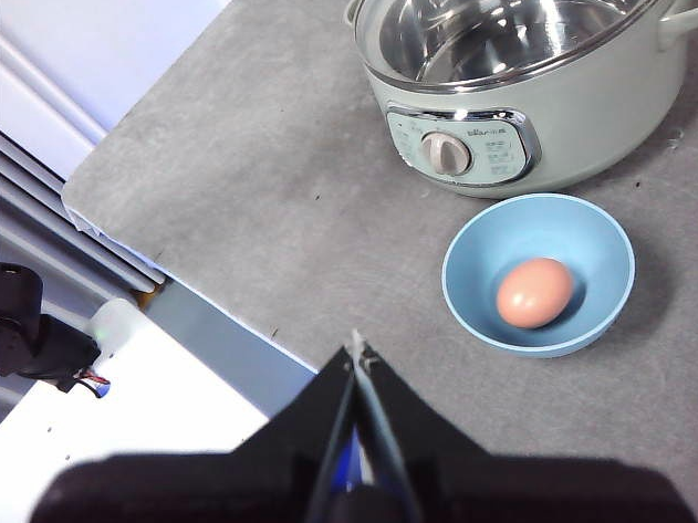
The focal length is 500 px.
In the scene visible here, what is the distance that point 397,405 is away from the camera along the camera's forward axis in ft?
0.313

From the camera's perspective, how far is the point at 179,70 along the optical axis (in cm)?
84.4

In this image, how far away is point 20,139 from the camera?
52.72 inches

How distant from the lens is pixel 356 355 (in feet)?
0.402

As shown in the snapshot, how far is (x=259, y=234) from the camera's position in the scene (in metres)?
0.547

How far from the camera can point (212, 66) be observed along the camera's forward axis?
0.801m

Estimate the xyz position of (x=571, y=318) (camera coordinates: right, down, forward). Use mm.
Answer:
(154, 40, 345)

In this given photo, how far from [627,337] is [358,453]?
0.266 m

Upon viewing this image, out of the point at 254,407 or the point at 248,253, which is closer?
the point at 254,407

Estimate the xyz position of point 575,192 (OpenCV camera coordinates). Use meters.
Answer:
(0.187, -0.057, 0.409)

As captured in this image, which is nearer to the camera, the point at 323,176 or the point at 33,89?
the point at 323,176

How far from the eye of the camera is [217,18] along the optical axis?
35.26 inches

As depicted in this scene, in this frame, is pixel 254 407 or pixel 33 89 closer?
pixel 254 407

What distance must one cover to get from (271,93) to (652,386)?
0.569 meters

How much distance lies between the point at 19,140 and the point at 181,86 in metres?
0.802

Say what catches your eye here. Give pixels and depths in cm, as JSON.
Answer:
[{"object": "steamer", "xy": [614, 142], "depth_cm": 35.9}]

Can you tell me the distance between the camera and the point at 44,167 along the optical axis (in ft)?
4.631

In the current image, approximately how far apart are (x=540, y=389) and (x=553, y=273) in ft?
0.264
